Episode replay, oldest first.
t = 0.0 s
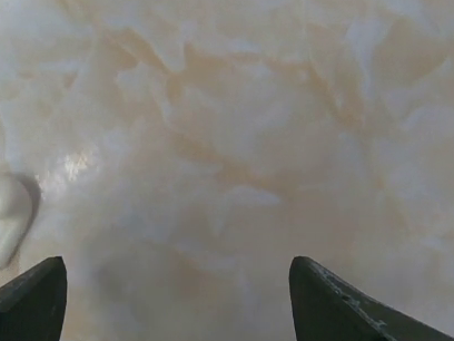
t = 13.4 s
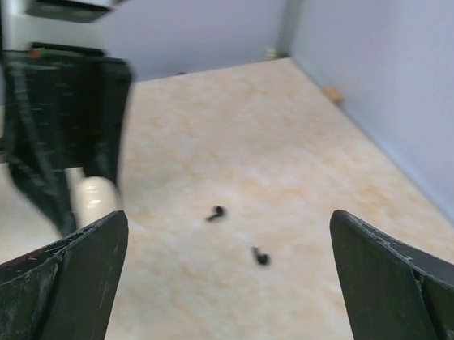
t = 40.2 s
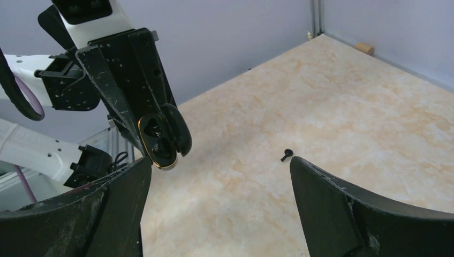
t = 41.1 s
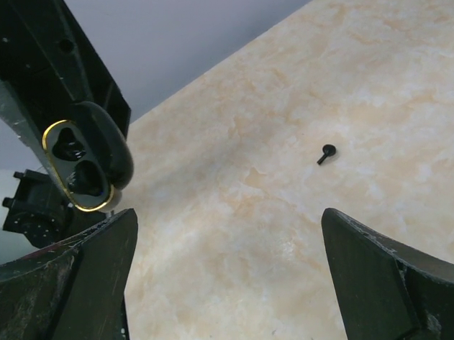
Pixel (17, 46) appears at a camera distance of 18.4cm.
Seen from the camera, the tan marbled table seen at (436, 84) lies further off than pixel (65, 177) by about 23.8cm.
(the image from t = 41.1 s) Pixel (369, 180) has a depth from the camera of 36.9cm.
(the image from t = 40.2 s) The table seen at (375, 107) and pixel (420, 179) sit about 18.2cm from each other.
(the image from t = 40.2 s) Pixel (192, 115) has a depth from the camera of 68.7cm.
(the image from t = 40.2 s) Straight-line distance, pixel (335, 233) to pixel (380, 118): 49.0cm.
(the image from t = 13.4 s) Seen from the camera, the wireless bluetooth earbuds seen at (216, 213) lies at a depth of 53.1cm.
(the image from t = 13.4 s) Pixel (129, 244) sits 48.8cm from the camera.
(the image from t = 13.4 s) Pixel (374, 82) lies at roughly 68.3cm from the camera.
